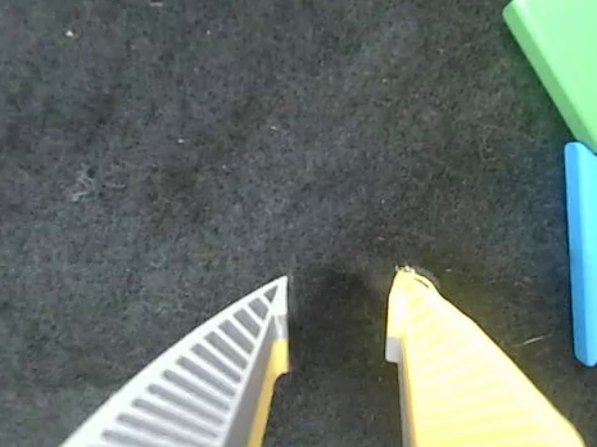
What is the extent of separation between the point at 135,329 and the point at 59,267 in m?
0.022

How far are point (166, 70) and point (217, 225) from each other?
3.5cm

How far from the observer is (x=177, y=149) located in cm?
12.9

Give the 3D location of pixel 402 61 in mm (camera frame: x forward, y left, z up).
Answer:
(122, -22, 34)

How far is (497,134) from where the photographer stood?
123 millimetres

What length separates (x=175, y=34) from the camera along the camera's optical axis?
12.5cm

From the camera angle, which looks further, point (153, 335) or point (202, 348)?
point (153, 335)

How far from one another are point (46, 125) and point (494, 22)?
9.9cm

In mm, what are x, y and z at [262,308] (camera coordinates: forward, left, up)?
(115, 7, -17)

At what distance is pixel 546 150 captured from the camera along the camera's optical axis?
12.2 centimetres

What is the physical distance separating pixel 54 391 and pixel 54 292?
0.078 ft

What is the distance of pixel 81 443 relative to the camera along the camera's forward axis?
0.082 m

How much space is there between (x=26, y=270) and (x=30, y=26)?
0.054 meters

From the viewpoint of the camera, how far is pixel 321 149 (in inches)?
4.98

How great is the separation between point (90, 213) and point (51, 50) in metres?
0.036

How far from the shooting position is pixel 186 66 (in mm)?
126

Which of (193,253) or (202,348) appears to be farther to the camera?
(193,253)

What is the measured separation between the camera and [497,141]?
0.123 meters

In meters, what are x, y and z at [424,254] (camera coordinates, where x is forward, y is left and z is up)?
(0.128, -0.028, -0.007)

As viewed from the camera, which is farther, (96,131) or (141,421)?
(96,131)

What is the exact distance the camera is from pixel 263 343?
105 mm
